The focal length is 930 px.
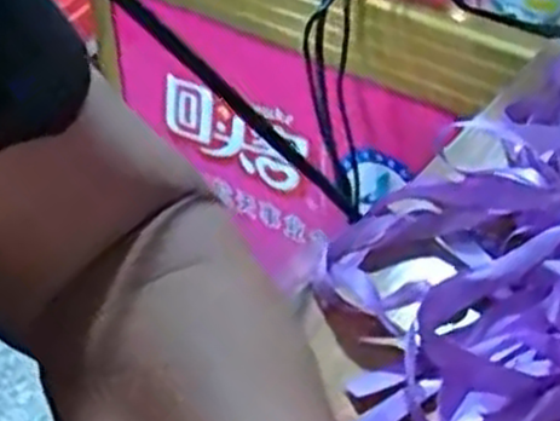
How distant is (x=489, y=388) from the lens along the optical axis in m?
0.30

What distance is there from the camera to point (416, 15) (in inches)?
23.28

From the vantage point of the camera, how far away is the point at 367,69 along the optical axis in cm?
64.3

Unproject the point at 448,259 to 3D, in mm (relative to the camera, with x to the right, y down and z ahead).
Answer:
(67, 20, 365)

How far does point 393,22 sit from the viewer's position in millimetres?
610

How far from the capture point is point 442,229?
0.38 metres

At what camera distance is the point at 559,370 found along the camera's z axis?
11.64 inches

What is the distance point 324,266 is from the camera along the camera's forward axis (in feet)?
1.17

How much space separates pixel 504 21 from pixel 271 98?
0.23 m

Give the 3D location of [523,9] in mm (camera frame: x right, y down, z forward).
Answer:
(160, -133, 590)

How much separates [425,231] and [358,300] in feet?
0.19

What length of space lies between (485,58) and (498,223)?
253 millimetres

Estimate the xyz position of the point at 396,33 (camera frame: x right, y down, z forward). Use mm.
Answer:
(78, -119, 612)

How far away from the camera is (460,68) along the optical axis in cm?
59.9

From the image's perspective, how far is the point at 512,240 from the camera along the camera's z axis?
13.82 inches
